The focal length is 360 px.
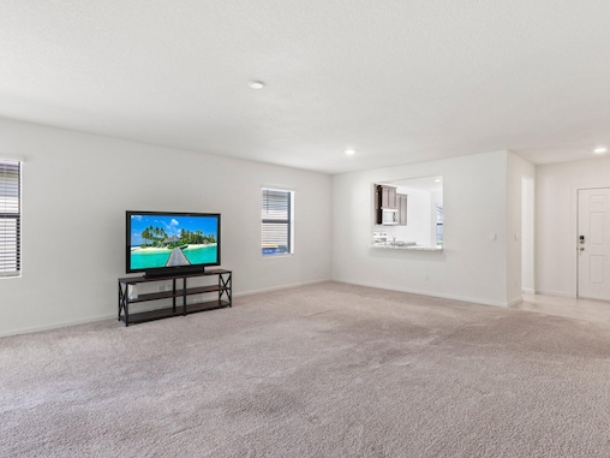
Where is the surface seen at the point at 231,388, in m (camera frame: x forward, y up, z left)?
(2.71, -1.20, 0.56)

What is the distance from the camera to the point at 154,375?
2.94 meters

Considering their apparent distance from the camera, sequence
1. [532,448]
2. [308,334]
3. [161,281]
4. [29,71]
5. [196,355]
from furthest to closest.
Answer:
[161,281] > [308,334] > [196,355] > [29,71] > [532,448]

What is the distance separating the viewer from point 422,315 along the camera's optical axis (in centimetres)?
492

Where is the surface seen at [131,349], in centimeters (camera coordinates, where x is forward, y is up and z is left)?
(356, -120, 174)

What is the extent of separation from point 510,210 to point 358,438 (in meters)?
4.72

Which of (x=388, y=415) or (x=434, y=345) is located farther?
(x=434, y=345)

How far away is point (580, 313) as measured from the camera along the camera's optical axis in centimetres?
520

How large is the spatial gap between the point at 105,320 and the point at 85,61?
3308mm

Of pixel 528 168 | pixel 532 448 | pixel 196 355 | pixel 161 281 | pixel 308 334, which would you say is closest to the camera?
pixel 532 448

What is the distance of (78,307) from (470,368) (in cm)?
444

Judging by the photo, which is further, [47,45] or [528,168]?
[528,168]

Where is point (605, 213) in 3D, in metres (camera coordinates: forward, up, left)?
(6.02, 0.26, -4.91)

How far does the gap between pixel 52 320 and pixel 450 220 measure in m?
5.90

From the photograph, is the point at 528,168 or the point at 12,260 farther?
the point at 528,168

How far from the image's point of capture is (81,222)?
441cm

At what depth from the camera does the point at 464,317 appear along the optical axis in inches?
189

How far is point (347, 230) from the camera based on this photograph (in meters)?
7.69

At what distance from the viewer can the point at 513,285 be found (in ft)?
18.7

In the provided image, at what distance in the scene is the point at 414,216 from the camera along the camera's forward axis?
9.80m

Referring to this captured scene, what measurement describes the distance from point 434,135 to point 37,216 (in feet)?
16.0

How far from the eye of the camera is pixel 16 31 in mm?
2137

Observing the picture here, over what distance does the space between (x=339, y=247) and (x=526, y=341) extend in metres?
4.39
